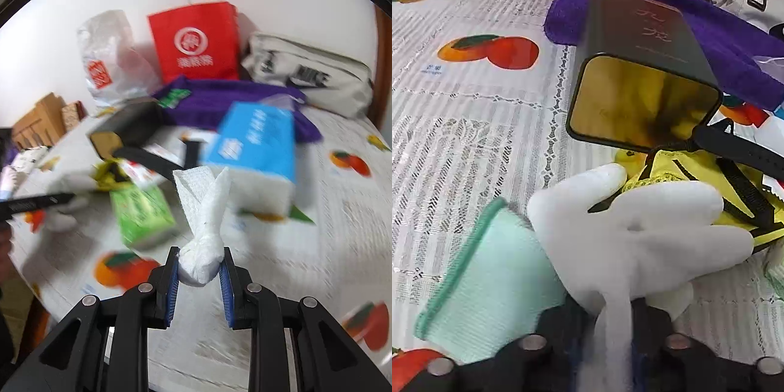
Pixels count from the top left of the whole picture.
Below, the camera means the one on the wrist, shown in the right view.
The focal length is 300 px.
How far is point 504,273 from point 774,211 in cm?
14.9

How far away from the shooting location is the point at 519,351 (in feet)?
0.235

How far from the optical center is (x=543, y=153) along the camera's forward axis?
0.171 metres

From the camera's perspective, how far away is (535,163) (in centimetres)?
16.5

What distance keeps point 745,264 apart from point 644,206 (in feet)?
0.299

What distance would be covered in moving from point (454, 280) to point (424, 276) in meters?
0.015

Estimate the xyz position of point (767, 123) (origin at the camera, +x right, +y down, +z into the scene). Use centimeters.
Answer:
(15.3, -6.5, 22.3)

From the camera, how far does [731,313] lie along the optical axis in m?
0.140

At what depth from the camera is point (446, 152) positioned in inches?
6.10

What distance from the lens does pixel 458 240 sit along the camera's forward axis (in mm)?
129

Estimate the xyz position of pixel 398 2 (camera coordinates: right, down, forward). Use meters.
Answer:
(-0.222, -0.224, 0.244)

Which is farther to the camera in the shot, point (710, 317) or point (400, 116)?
point (400, 116)

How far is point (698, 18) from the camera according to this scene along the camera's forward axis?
0.381 metres

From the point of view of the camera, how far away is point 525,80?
0.204 metres

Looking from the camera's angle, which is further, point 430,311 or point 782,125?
point 782,125

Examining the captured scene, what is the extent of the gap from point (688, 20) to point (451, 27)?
1.056 feet

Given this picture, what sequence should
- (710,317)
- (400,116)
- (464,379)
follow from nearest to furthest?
1. (464,379)
2. (710,317)
3. (400,116)
